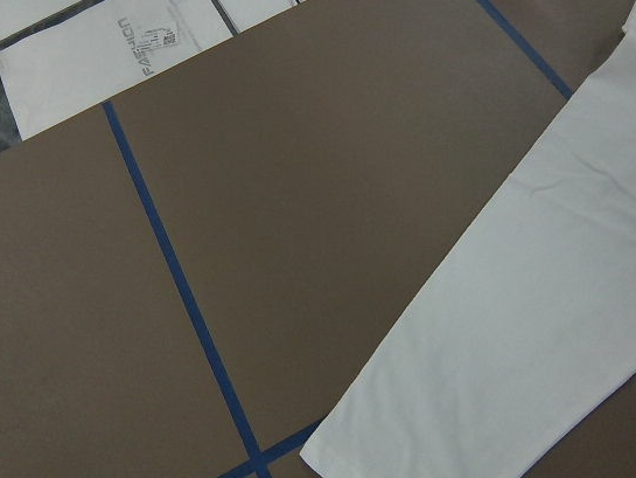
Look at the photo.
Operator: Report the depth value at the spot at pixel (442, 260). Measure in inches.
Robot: about 18 in
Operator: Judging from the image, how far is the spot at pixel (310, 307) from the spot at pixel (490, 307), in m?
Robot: about 0.15 m
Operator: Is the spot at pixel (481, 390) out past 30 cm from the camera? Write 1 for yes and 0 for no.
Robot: 1
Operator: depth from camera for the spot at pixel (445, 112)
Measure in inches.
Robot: about 20 in
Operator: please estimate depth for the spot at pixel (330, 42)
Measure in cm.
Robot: about 57 cm
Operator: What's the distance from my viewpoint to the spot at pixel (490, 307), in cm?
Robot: about 44 cm
